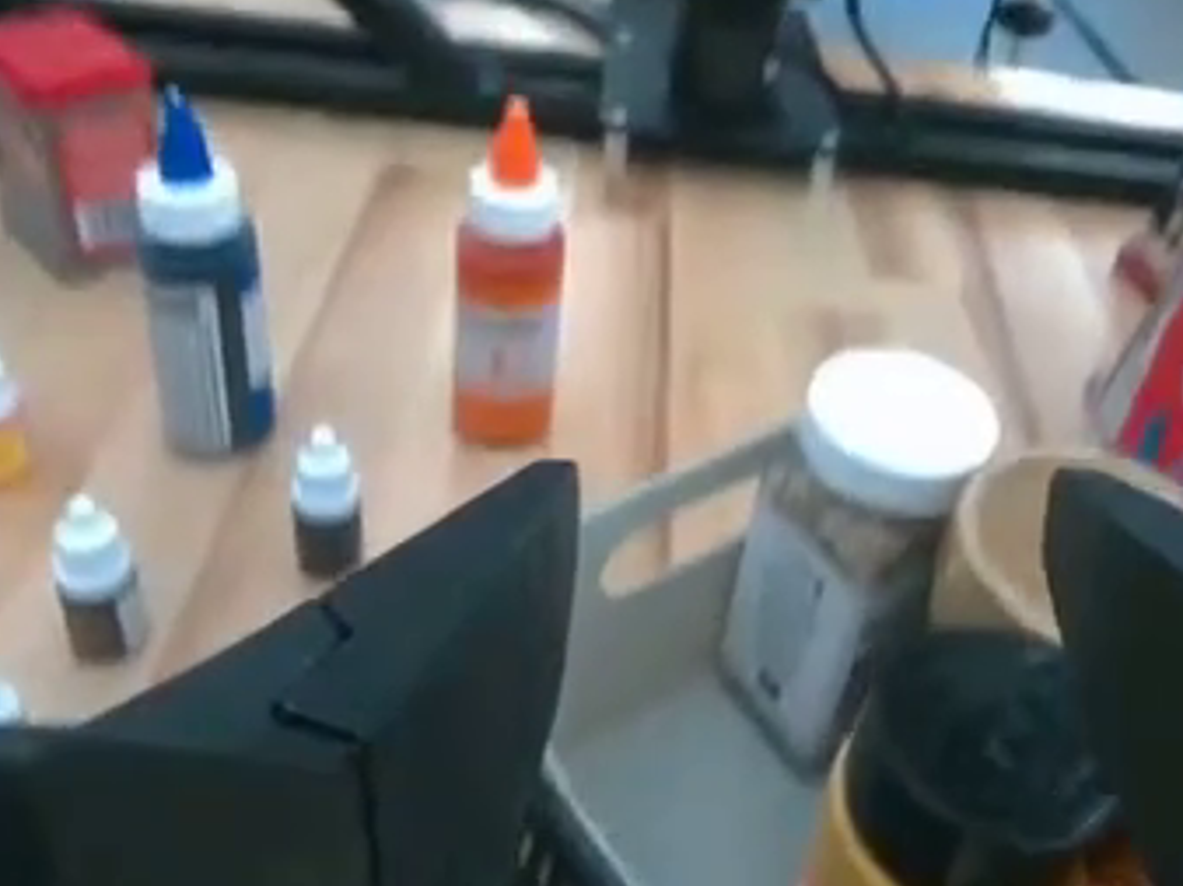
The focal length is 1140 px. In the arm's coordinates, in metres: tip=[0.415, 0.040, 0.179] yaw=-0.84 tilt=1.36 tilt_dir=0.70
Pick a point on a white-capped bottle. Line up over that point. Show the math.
White-capped bottle: at (96, 572)
Where the gripper would land: below the image
Error right in the image: about -0.150 m
Error up in the image: about 0.122 m
Image right, in the arm's axes = (cos(yaw), sin(yaw)) = (cos(-0.84), sin(-0.84)) = (0.667, -0.745)
Image up, in the arm's axes = (-sin(yaw), cos(yaw)) = (0.745, 0.667)
Move = error right * image right + error up * image up = -0.150 * (0.667, -0.745) + 0.122 * (0.745, 0.667) = (-0.009, 0.193) m
Target = tip + move = (0.415, 0.040) + (-0.009, 0.193) = (0.406, 0.233) m
Length of the move = sqrt((-0.009)^2 + 0.193^2) = 0.193 m
Lined up before moving (within 0.02 m)? 0.193 >= 0.02, so no
